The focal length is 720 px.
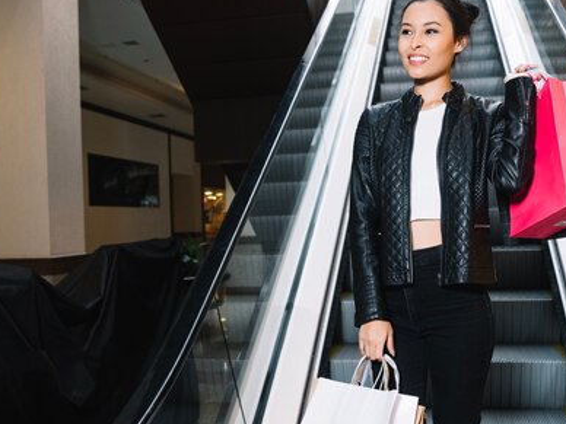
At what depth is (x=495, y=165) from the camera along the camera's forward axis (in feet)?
6.55

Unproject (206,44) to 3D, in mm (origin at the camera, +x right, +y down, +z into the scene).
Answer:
(-973, -2127, 9156)

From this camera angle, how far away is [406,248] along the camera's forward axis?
2039 millimetres

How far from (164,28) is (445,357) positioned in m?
7.35

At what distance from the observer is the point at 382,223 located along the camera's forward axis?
6.86ft

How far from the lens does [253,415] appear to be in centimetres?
254

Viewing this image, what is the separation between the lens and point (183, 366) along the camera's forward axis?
193 centimetres

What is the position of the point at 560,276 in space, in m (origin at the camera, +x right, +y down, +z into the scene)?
(1.20, 0.28, 3.25)

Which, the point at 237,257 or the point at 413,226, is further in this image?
the point at 237,257

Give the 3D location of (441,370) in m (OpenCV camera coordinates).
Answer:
(0.44, 0.44, 2.06)

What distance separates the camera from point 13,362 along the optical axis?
3846 millimetres

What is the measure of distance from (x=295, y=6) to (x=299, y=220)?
18.6ft

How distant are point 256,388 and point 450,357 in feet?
2.76

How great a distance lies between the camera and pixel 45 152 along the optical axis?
23.0 feet

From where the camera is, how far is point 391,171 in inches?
81.9

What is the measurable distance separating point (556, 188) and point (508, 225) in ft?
0.68

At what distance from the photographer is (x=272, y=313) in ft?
9.64

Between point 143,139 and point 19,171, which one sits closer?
point 19,171

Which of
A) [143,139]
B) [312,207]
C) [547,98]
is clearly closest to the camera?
[547,98]

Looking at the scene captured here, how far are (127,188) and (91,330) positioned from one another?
42.6 ft

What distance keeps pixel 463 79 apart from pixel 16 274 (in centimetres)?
392

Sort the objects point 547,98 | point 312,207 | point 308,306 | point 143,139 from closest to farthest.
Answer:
point 547,98
point 308,306
point 312,207
point 143,139
